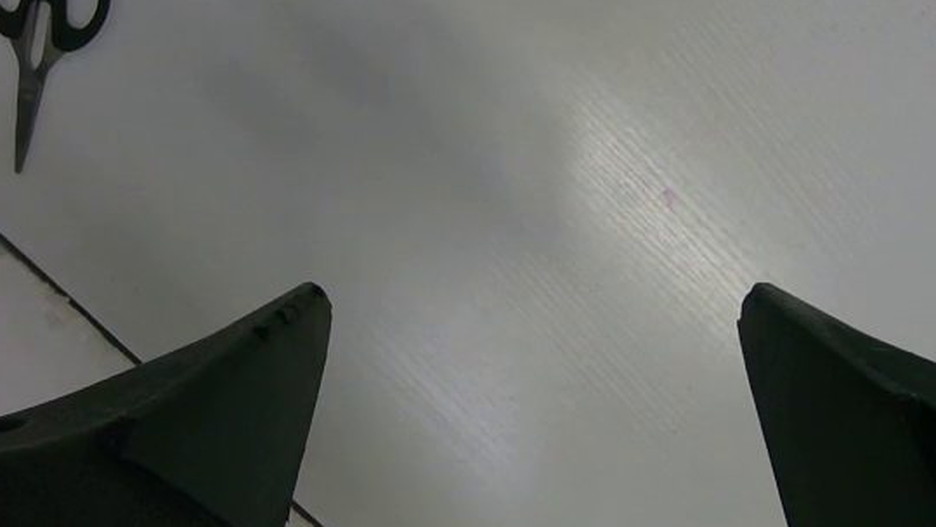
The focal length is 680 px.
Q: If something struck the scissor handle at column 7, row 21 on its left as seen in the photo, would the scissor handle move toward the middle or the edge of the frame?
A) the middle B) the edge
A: A
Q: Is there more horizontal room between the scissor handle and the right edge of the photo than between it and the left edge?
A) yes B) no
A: A
